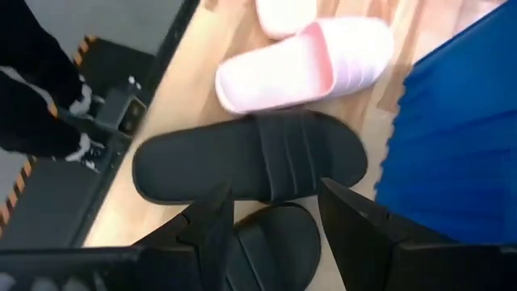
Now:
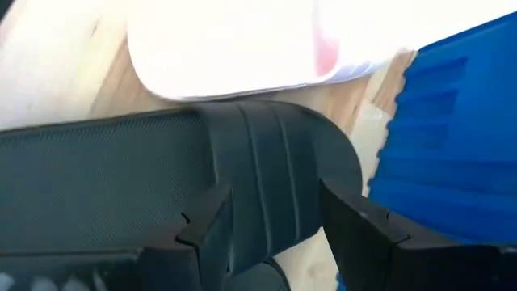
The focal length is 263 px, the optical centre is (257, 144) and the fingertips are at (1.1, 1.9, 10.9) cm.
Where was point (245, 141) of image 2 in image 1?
[280, 139]
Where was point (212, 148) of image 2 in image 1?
[262, 143]
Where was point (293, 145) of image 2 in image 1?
[311, 139]
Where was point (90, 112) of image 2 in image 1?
[198, 122]
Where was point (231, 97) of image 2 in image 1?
[273, 109]
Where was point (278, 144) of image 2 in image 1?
[300, 140]
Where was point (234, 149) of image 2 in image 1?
[274, 144]
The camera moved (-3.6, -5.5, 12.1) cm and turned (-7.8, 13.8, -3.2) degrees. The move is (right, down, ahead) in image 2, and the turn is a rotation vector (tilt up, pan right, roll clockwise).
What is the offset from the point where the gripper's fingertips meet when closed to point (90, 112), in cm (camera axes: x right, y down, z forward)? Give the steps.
Same point in image 1: (198, 122)
Lens distortion: small
Without the rotation = (198, 122) rotated by (7.8, -13.8, 3.2) degrees = (126, 76)
Disparity in x = 126 − 90 = 36 px
Pixels from centre = 126 − 257 = -131 px
Depth = (focal length × move right − pixels from centre × move ahead) / disparity = (263 × (-3.6) − (-131) × 12.1) / 36 = (-946.8 − (-1585.1)) / 36 = 638.3 / 36 = 17.7 cm
Right of the camera = (x − centre x) × depth / focal length = (90 − 257) × 17.7 / 263 = -11.2 cm
Down from the camera = (y − centre y) × depth / focal length = (112 − 144) × 17.7 / 263 = -2.2 cm
Offset = (right, down, depth) − fingertips = (-11.2, -2.2, 17.7) − (1.1, 1.9, 10.9) = (-12.3, -4.1, 6.8) cm
Between the fingers? no
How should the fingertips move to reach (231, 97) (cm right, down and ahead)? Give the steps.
Same point in image 1: (273, 109)
Lens distortion: small
Without the rotation = (273, 109) rotated by (7.8, -13.8, 3.2) degrees = (212, 70)
Disparity in y = 70 − 97 = -27 px
Pixels from centre = 70 − 144 = -74 px
Depth = (focal length × move down − pixels from centre × move ahead) / disparity = (263 × (-5.5) − (-74) × 12.1) / (-27) = (-1446.5 − (-895.4)) / (-27) = -551.1 / (-27) = 20.4 cm
Right of the camera = (x − centre x) × depth / focal length = (231 − 257) × 20.4 / 263 = -2.0 cm
Down from the camera = (y − centre y) × depth / focal length = (97 − 144) × 20.4 / 263 = -3.6 cm
Offset = (right, down, depth) − fingertips = (-2.0, -3.6, 20.4) − (1.1, 1.9, 10.9) = (-3.1, -5.5, 9.5) cm
Between the fingers? no
